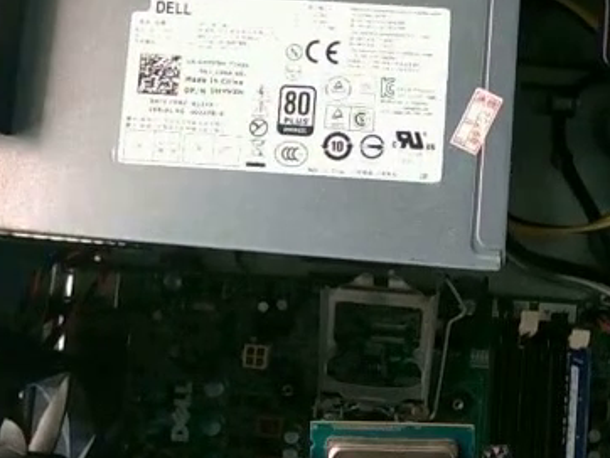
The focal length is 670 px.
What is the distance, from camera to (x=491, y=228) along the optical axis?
0.154m

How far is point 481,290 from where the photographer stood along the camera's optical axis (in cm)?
29.7

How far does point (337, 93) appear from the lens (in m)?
0.159

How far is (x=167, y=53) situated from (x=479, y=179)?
81mm

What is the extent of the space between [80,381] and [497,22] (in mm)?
176

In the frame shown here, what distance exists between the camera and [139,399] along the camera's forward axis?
0.303 m

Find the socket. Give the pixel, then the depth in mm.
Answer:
[381, 346], 294 mm

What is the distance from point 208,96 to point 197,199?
2.5 centimetres

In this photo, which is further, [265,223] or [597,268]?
[597,268]

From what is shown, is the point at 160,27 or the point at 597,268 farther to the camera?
the point at 597,268

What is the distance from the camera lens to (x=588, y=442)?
0.273m

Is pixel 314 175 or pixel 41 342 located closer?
pixel 314 175

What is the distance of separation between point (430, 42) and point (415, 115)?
18mm

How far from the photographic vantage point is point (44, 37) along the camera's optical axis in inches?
6.57

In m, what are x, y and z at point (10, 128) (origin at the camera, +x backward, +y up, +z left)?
(-0.166, 0.024, 0.071)

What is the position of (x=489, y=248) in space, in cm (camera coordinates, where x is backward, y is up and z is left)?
(-15.4, -0.5, -4.3)

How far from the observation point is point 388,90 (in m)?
0.158

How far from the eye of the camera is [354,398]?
0.942 ft
